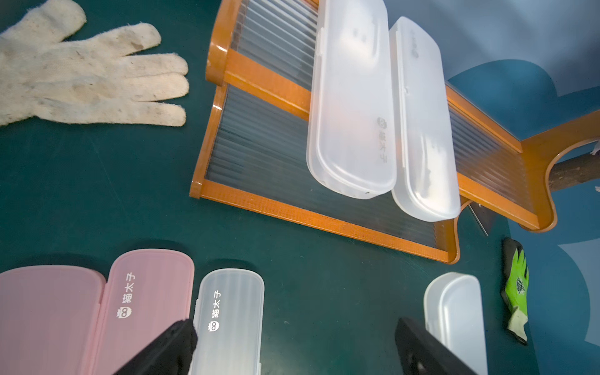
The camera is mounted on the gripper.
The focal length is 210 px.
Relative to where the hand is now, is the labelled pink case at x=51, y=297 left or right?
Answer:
For the labelled pink case at x=51, y=297, it's left.
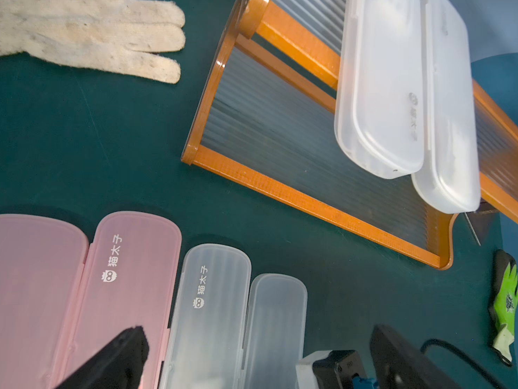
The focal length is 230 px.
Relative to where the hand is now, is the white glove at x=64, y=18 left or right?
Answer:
For the white glove at x=64, y=18, it's left.
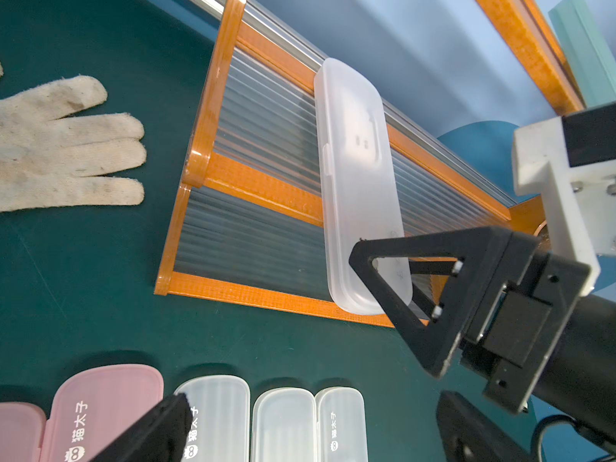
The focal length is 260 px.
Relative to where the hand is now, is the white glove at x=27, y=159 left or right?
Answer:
For the white glove at x=27, y=159, it's left.
